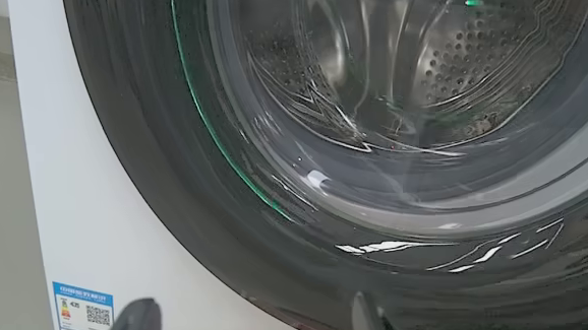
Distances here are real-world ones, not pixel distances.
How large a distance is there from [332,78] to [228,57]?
0.259 ft

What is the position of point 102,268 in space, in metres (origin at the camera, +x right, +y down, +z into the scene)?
(-0.187, 0.102, 0.469)

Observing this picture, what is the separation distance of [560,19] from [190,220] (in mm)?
297

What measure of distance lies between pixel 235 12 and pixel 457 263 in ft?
0.81

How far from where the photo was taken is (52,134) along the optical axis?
39.8cm

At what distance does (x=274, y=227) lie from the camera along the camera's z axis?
15.18 inches

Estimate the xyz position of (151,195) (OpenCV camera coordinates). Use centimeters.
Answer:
(-11.1, 2.4, 38.1)

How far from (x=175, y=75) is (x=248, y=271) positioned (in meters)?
0.16

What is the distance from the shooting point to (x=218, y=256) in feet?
1.29

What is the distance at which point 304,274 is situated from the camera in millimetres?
390

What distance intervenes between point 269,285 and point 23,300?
0.40 m

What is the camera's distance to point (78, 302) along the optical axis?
497 millimetres

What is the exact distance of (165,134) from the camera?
0.36 m

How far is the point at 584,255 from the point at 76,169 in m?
0.40

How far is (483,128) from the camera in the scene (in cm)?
39.0

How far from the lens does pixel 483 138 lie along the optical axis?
0.39 meters

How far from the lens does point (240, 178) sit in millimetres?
379

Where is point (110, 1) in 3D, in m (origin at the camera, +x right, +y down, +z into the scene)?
(-0.116, -0.103, 0.320)
